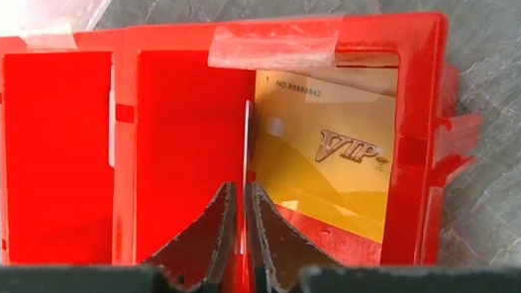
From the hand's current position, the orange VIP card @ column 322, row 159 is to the right.
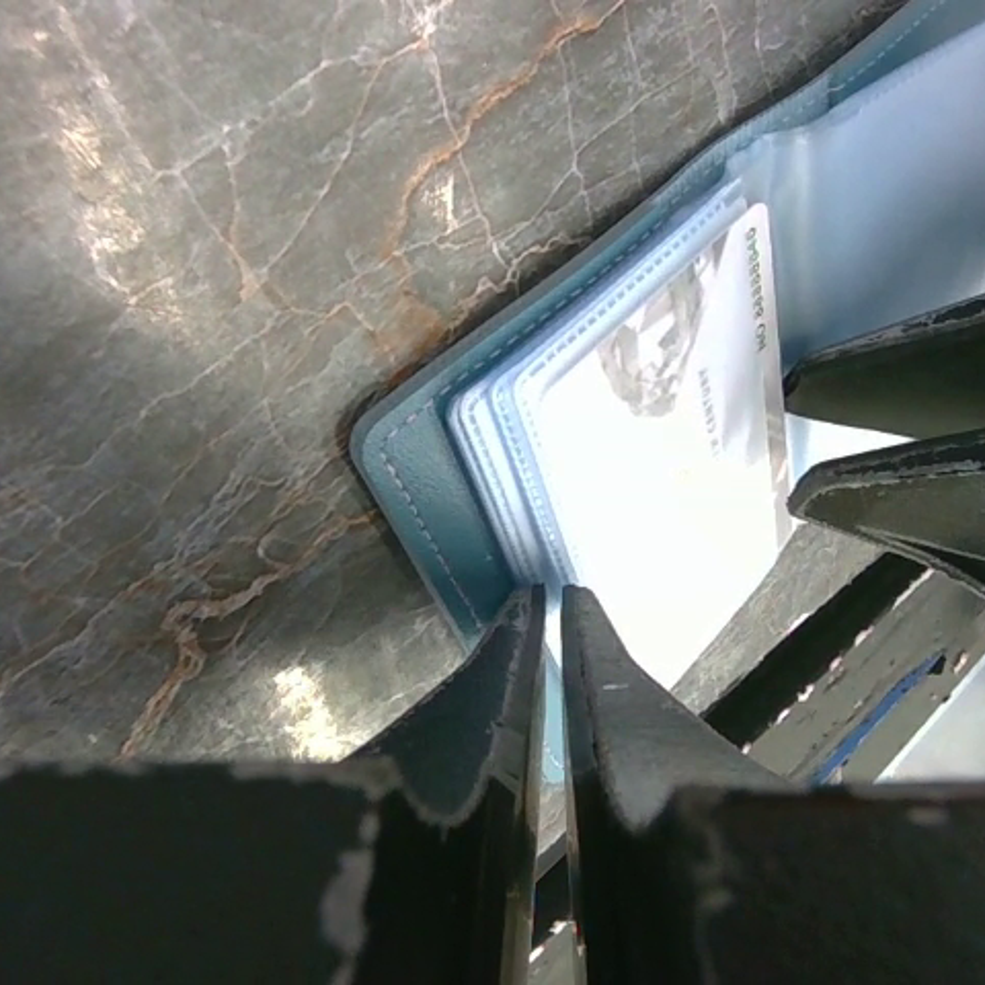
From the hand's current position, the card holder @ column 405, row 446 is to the left.
